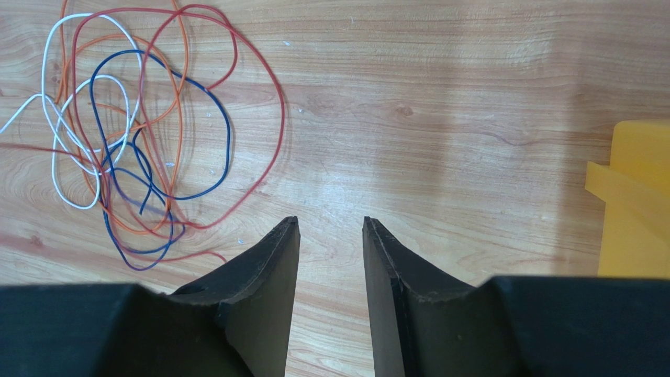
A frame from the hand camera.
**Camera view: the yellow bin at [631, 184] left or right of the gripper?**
I'd say right.

